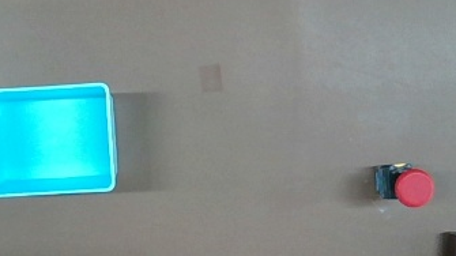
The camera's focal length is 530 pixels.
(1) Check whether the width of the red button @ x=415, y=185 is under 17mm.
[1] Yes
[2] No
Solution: 2
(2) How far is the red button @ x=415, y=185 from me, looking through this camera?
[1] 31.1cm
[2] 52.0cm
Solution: 2
